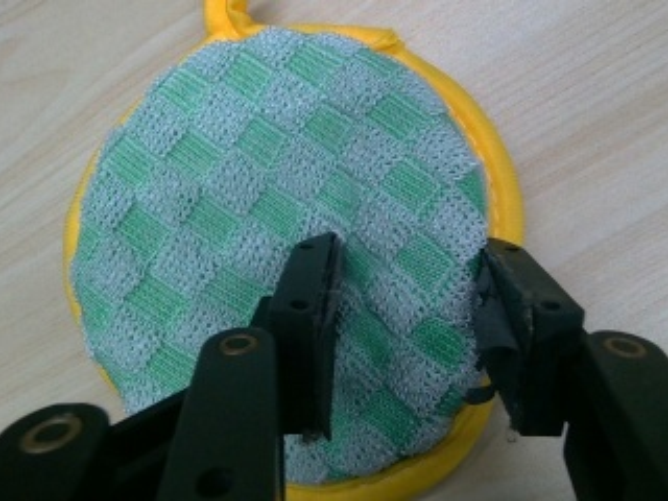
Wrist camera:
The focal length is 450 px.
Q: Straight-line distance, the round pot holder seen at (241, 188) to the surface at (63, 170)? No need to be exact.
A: ~77 millimeters
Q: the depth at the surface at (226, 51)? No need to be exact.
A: ~119 millimeters
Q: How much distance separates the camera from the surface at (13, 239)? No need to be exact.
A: ~156 millimeters
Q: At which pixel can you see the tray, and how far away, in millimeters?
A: not in frame
